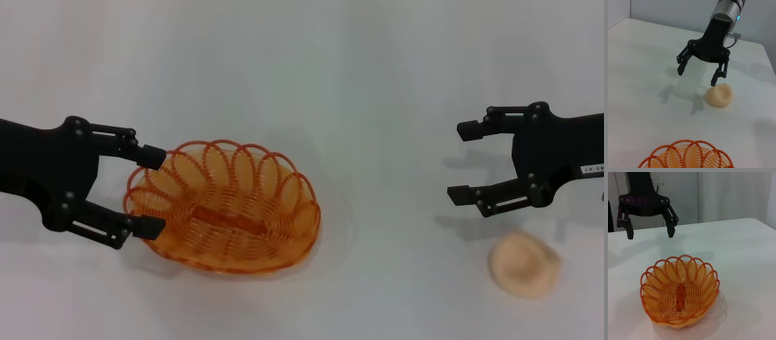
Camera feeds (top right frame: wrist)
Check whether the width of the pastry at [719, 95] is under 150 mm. yes
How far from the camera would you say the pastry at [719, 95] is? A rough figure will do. I'd say 49 cm.
